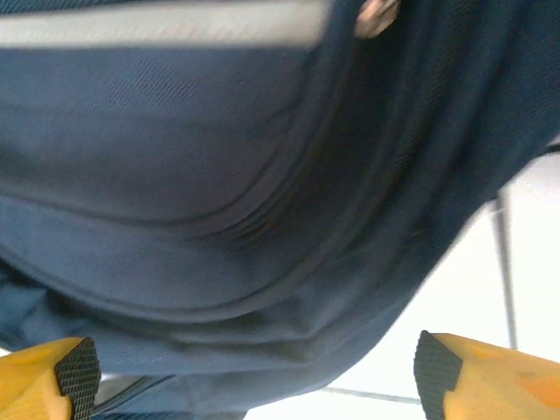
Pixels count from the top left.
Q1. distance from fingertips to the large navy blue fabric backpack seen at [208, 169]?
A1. Something like 5.4cm.

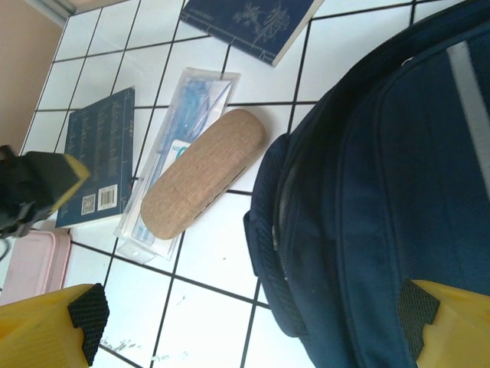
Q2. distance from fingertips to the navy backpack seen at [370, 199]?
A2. Something like 13.8cm.

